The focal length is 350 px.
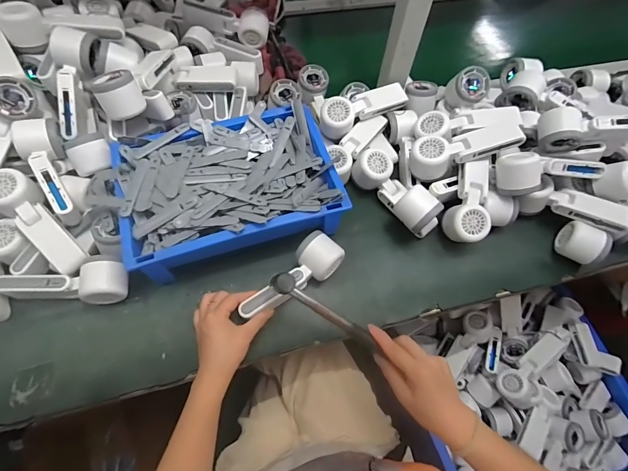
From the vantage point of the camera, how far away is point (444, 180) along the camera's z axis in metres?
0.56

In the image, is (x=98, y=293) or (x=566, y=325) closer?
(x=98, y=293)

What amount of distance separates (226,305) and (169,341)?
9.9 cm

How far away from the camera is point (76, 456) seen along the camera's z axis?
915 mm

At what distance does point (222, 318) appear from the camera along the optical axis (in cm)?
44.5

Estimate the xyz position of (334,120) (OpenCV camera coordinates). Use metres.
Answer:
(0.034, -0.191, 0.581)

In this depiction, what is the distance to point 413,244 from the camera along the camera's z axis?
55.9cm

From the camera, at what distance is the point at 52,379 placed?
18.10 inches

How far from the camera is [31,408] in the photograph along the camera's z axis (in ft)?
1.45

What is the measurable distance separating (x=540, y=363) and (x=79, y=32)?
3.339 feet

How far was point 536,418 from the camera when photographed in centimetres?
73.1

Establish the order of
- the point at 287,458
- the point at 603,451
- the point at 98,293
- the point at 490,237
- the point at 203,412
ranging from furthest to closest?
1. the point at 603,451
2. the point at 490,237
3. the point at 287,458
4. the point at 98,293
5. the point at 203,412

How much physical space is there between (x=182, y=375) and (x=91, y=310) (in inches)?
6.61

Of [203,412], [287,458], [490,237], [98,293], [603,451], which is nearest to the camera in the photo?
[203,412]

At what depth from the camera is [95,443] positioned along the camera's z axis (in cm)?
100.1

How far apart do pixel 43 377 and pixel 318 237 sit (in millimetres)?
410

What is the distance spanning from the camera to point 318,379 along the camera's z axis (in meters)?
0.58

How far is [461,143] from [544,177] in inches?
5.97

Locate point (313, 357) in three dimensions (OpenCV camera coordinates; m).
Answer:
(-0.001, 0.205, 0.589)

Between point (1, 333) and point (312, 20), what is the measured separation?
1.23 m

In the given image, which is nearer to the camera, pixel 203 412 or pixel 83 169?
pixel 203 412

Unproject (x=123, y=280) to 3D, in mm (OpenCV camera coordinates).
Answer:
(-263, 62, 485)
